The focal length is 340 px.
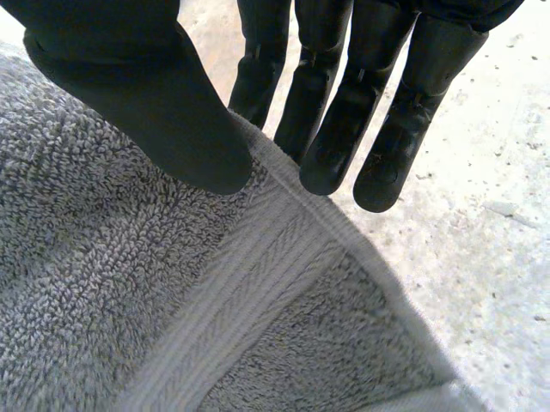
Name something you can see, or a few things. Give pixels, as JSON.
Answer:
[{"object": "towel", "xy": [129, 292]}]

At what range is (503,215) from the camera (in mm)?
505

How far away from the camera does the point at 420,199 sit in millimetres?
551

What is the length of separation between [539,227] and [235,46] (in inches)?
26.73

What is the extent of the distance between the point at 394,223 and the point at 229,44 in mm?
554

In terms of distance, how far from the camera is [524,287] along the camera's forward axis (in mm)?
467

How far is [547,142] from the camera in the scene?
51.6cm

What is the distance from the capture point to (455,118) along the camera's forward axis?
0.575 meters

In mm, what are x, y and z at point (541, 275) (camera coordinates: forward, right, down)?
(465, 374, 100)

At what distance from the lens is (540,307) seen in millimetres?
454

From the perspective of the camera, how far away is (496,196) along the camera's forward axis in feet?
1.696

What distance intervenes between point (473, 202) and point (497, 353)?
0.713 ft

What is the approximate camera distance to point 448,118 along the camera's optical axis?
1.897 feet

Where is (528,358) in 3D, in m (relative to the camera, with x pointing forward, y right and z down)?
(0.441, 0.338, 0.204)

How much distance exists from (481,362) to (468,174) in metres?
0.278
